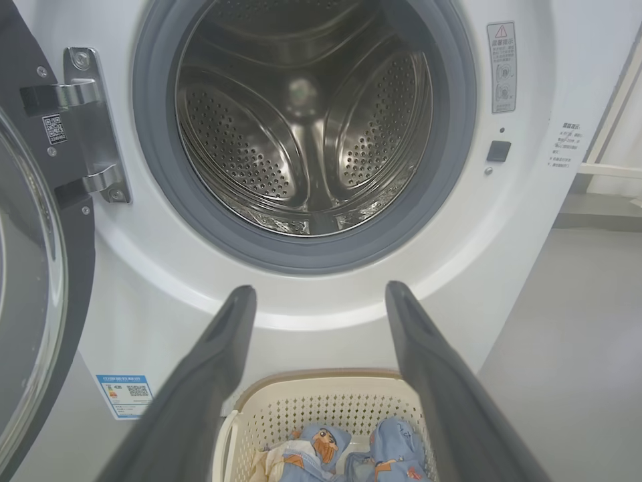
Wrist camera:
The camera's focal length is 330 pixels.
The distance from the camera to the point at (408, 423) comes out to forty-four centimetres.
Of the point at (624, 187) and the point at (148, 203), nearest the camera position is the point at (148, 203).
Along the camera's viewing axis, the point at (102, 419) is fifty-two centimetres out.
